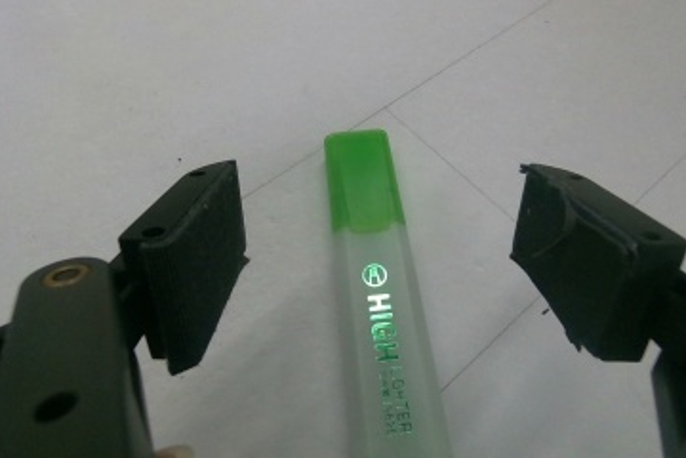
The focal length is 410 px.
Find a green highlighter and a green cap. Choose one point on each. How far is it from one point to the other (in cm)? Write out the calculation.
Green highlighter: pixel (399, 415), depth: about 10.8 cm
Green cap: pixel (363, 184), depth: about 14.2 cm
Offset in the image plane: about 6.5 cm
Depth offset = 14.2 - 10.8 = 3.4 cm
Total distance = sqrt(offset in the image plane^2 + depth offset^2) = sqrt(6.5^2 + 3.4^2) = 7.3 cm
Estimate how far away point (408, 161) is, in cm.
16.3
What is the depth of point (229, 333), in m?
0.13
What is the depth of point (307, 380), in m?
0.12
